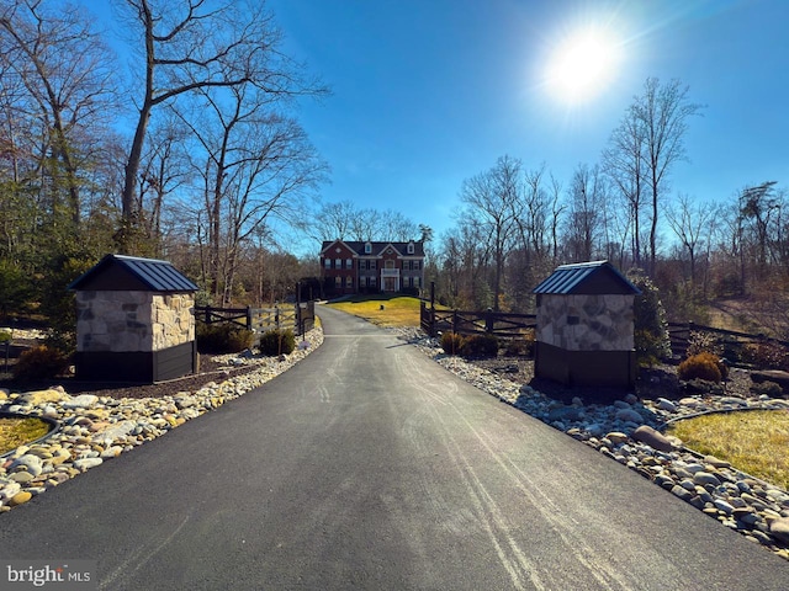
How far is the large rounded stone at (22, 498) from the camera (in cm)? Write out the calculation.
Edge pixels: (9, 501), (32, 495)
Actual size ≈ 21.8 cm
Apparent size = √((32 − 9)² + (501 − 495)²) = 24 px
Focal length ≈ 370 px
Distance from the camera = focal length × actual size ÷ apparent size = 370 × 21.8 ÷ 24 = 336.1 cm
